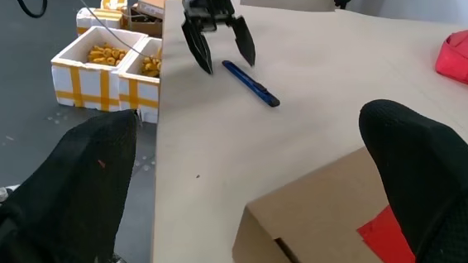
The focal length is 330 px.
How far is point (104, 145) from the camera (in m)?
0.074
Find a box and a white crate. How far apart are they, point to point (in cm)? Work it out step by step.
Box: pixel (298, 242), depth: about 17.8 cm
White crate: pixel (139, 89), depth: about 127.8 cm
Offset in the image plane: about 41.8 cm
Depth offset = 127.8 - 17.8 = 110.0 cm
Straight-line distance = sqrt(offset in the image plane^2 + depth offset^2) = sqrt(41.8^2 + 110.0^2) = 117.7 cm
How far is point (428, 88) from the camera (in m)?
0.513
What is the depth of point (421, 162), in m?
0.071
